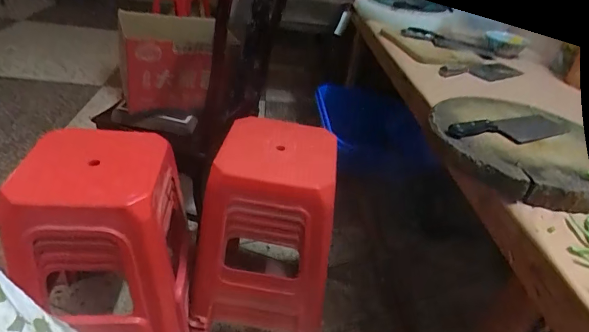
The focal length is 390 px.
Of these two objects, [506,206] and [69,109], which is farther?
[69,109]

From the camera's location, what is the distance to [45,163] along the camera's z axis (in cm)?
89.6

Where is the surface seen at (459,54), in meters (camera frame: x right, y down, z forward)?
(0.517, -0.348, 1.214)

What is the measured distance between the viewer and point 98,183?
33.20 inches

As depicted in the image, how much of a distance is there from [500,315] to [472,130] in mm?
566

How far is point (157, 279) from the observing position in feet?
2.749

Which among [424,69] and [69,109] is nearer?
[424,69]

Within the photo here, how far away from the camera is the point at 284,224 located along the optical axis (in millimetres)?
872

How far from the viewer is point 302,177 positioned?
0.927m

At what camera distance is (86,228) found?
0.722 m

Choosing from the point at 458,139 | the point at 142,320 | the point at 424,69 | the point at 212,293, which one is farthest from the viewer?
the point at 424,69

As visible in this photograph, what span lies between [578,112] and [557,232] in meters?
0.823

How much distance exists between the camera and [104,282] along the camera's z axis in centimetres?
78.8

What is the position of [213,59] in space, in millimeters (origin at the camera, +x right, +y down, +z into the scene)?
(-185, -243, 887)

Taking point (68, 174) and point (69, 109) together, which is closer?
point (68, 174)

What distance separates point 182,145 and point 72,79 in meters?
1.172

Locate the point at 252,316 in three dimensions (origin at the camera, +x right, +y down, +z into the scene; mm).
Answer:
(-107, 385, 994)

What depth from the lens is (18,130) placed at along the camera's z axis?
160.3cm

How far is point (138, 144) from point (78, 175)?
158mm

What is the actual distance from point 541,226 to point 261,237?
22.41 inches

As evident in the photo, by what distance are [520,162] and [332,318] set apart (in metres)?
0.769

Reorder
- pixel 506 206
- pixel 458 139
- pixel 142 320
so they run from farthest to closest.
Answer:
pixel 142 320, pixel 458 139, pixel 506 206

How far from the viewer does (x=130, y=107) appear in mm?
1129
